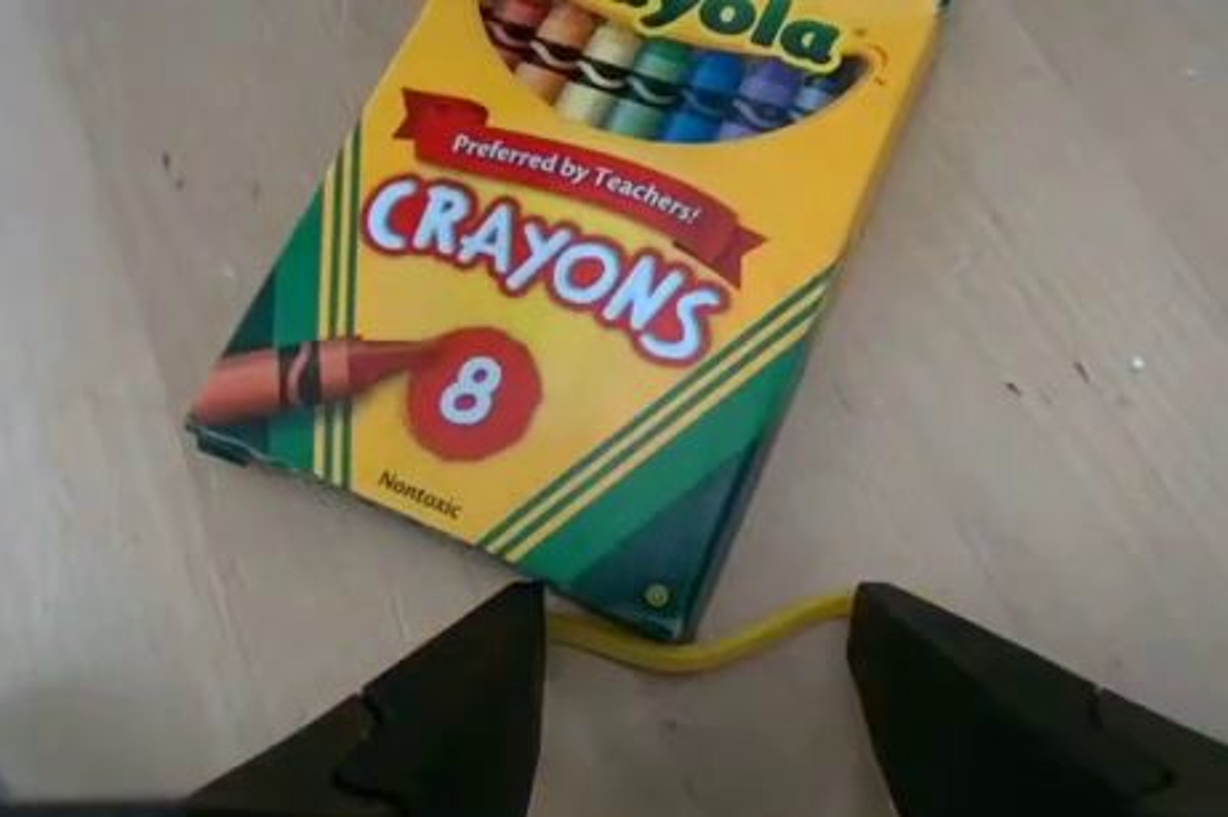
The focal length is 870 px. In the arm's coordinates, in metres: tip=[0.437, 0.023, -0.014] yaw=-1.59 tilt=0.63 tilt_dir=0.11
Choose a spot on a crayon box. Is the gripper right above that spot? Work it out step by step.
Crayon box: pixel (579, 294)
Where the gripper would land: (714, 622)
Offset right in the image ≈ -0.017 m
Offset up in the image ≈ 0.040 m
Image right, in the arm's axes = (cos(yaw), sin(yaw)) = (cos(-1.59), sin(-1.59)) = (-0.019, -1.000)
Image up, in the arm's axes = (-sin(yaw), cos(yaw)) = (1.000, -0.019)
Move = offset right · image right + offset up · image up = -0.017 · (-0.019, -1.000) + 0.040 · (1.000, -0.019) = (0.040, 0.016) m
Goal = tip + move = (0.437, 0.023) + (0.040, 0.016) = (0.477, 0.039) m
Distance to move = √(0.040² + 0.016²) = 0.043 m
Lined up (within 0.02 m)? 0.043 ≥ 0.02, so no
